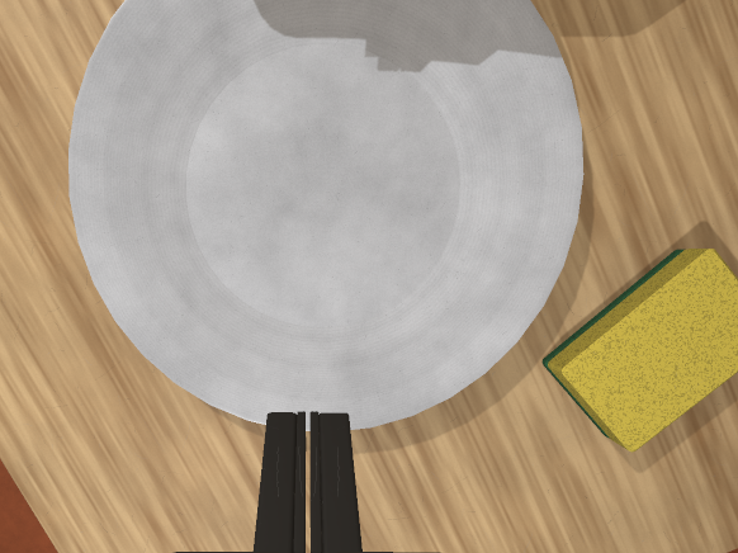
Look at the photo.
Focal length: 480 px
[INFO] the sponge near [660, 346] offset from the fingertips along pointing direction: 13 cm
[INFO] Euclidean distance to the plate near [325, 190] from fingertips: 19 cm
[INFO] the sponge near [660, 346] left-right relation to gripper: Right
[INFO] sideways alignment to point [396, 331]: Right by 5 cm
